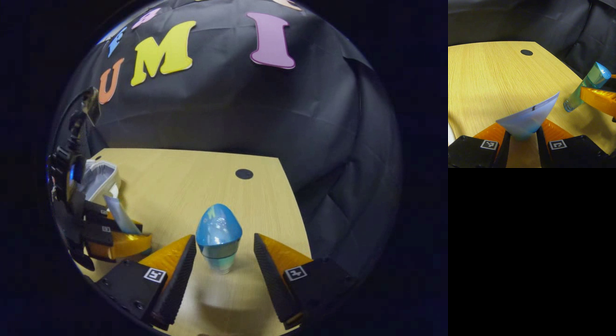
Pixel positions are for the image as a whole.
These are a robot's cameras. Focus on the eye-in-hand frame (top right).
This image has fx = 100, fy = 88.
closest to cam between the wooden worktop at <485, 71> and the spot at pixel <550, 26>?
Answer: the wooden worktop at <485, 71>
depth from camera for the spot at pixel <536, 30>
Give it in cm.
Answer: 42.9 centimetres
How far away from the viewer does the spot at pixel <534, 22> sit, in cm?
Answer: 38.0 centimetres
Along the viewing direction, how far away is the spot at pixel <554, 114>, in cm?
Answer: 21.4 centimetres
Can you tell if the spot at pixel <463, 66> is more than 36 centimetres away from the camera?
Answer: no
